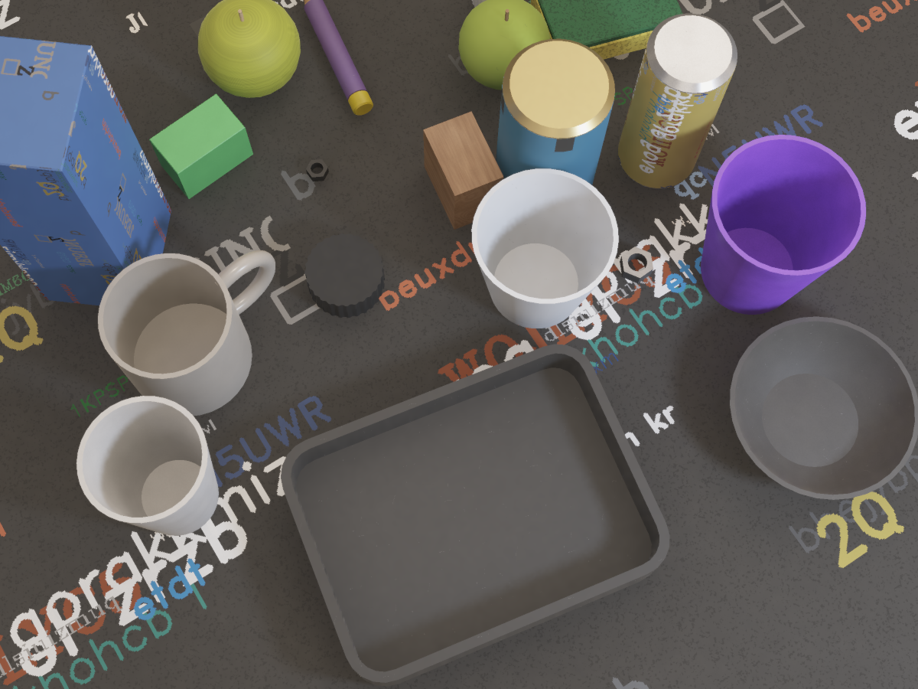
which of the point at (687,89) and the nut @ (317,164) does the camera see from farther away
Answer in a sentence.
It's the nut @ (317,164).
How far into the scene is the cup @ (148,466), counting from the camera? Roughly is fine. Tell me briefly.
Looks like 30 inches.
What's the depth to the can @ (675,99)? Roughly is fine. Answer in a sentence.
The depth is 29 inches.
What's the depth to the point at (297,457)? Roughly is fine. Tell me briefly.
About 30 inches.
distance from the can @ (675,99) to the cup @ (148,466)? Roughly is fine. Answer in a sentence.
They're about 15 inches apart.
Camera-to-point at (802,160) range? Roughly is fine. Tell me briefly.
Roughly 30 inches.
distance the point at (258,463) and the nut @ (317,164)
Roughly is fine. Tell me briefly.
About 8 inches, straight-line.
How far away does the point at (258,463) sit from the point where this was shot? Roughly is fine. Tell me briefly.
Estimated at 31 inches.
